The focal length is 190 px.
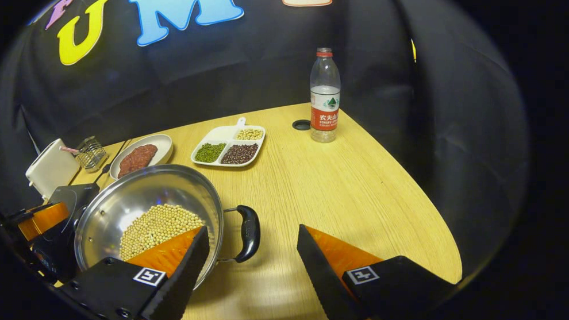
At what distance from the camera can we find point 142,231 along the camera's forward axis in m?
0.217

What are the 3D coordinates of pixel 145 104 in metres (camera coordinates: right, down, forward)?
(-0.487, -0.226, 0.488)

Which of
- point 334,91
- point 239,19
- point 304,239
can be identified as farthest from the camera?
point 239,19

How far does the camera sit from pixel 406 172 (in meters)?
0.301

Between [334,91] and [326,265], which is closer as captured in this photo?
[326,265]

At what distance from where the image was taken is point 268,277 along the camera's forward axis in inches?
7.23

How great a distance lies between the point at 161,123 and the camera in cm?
55.3

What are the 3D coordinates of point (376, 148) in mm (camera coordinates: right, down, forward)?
(201, -26, 366)

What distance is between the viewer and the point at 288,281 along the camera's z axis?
0.177 m

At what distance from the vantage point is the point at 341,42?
0.482 metres

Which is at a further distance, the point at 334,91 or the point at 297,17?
the point at 297,17

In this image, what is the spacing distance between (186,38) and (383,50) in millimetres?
656

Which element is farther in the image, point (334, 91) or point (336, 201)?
point (334, 91)

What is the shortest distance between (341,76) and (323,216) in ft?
1.756

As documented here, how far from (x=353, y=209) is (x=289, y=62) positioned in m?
0.512

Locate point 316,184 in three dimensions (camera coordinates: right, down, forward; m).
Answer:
(0.056, 0.046, 0.308)

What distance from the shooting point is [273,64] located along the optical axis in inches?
20.11

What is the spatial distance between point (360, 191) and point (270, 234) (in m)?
0.161

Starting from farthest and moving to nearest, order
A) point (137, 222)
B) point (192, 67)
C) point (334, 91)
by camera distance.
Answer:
1. point (192, 67)
2. point (334, 91)
3. point (137, 222)

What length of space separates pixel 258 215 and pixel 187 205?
116 millimetres

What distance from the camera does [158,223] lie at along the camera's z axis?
0.766 ft

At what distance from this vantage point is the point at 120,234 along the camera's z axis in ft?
0.657

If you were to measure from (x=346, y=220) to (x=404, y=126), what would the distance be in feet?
1.937
